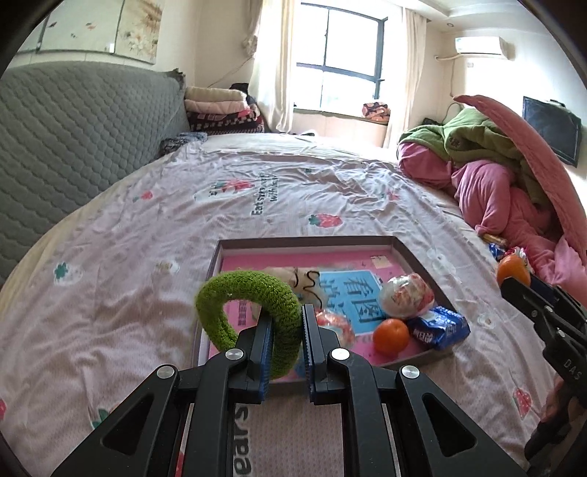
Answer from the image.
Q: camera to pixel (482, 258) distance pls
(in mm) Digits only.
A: 370
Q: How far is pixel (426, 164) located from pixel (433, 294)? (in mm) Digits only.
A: 778
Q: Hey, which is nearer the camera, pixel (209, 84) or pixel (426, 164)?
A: pixel (426, 164)
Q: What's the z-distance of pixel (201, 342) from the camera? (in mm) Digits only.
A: 205
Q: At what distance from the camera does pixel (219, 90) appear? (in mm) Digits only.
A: 1413
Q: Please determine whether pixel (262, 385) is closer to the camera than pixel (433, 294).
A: yes
